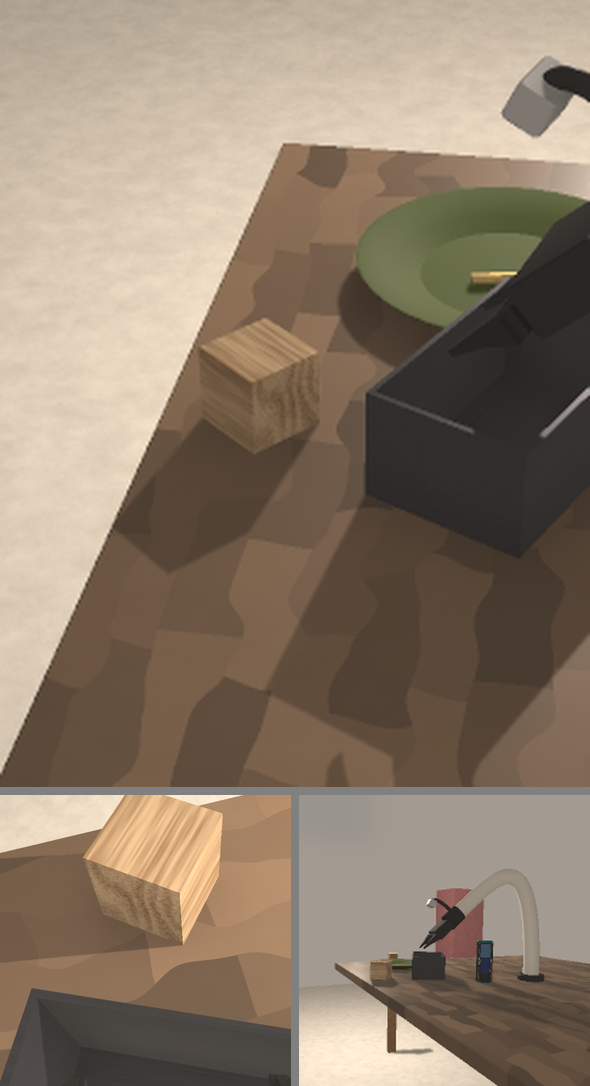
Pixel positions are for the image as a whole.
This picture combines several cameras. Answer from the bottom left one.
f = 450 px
The camera sees the cube at a depth of twenty-three centimetres.
Laterally, the cube lies away from the gripper tips by one centimetre left.
In this camera frame, the fingers aim at the cube once they move up.
